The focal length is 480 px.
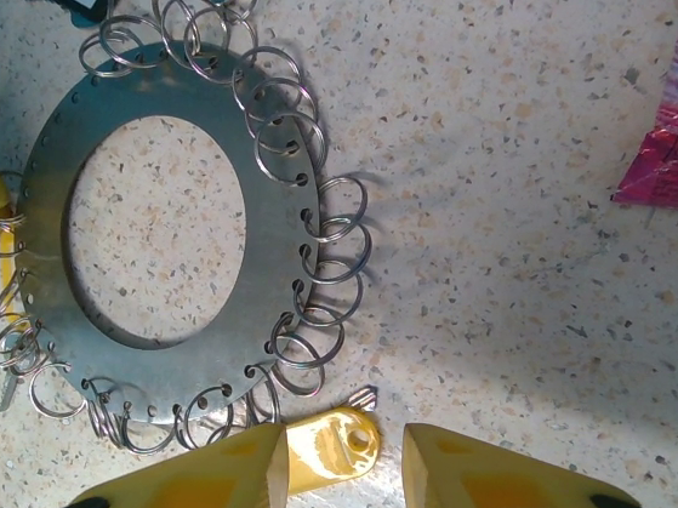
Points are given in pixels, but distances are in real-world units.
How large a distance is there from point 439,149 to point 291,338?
0.07m

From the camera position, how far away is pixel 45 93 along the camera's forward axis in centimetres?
20.0

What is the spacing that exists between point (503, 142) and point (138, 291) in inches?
5.46

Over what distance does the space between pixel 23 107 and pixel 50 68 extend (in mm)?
21

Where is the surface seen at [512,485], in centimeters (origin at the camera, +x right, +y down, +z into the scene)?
(2.6, 3.5, 7.0)

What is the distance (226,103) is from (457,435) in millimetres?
132

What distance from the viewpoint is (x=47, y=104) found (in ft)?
0.65

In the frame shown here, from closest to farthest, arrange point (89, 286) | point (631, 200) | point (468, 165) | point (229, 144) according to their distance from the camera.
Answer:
point (631, 200) < point (468, 165) < point (229, 144) < point (89, 286)

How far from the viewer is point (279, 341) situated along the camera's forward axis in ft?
0.51

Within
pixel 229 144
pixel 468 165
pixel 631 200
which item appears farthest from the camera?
pixel 229 144

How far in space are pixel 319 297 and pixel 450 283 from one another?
0.04m

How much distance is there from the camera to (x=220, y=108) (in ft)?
0.55

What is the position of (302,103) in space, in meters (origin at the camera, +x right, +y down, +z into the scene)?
(-0.012, -0.049, 0.158)

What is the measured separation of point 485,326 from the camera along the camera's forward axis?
13.6 centimetres

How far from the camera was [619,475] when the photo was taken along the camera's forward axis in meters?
0.12

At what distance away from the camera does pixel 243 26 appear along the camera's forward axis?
0.17 m

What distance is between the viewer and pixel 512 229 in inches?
5.27

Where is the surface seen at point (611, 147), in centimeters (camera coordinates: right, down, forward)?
(7.2, -2.8, 12.6)

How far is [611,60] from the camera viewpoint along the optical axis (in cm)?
12.6

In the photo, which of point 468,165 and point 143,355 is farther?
point 143,355

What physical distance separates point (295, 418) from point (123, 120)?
0.13m

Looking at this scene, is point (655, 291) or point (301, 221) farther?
point (301, 221)

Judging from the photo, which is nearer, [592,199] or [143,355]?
[592,199]
